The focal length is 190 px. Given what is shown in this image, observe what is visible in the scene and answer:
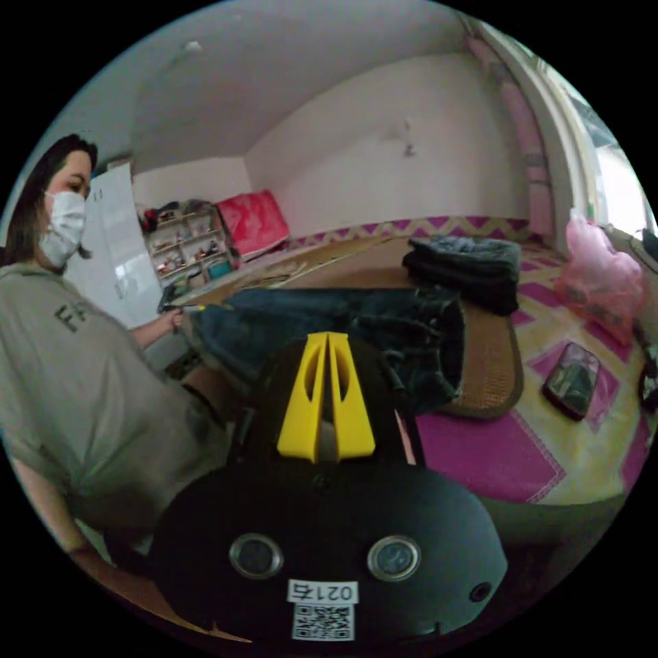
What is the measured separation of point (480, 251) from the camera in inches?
18.48

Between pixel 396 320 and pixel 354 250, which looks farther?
pixel 354 250

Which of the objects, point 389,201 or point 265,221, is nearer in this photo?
point 389,201

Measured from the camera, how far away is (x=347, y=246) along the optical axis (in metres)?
1.74

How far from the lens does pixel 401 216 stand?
1.81m

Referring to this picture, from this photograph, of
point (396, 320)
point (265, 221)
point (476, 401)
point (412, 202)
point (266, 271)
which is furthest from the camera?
point (265, 221)

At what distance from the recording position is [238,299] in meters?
0.93

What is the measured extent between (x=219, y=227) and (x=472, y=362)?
3.45 metres

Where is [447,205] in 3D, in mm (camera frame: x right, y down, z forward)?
(1144, -1265, 1458)

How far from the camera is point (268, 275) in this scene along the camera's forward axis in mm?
1080

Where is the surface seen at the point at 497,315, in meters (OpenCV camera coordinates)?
(0.399, -0.047, 0.364)

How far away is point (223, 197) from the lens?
2.48 m

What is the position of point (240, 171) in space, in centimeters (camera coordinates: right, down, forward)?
(-162.3, -293.4, 253.5)

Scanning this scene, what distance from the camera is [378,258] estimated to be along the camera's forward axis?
1.10 meters

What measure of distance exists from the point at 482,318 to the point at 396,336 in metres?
0.23

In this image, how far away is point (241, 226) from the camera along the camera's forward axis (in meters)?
2.52

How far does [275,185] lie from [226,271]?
161.6 cm

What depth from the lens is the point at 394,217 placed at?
1.86 meters

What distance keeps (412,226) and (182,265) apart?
3.17 metres

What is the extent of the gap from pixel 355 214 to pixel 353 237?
0.30 m

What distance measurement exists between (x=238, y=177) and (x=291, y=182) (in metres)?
1.20

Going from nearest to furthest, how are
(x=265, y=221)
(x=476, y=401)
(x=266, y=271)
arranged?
(x=476, y=401)
(x=266, y=271)
(x=265, y=221)

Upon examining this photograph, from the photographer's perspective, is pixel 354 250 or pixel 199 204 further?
pixel 199 204
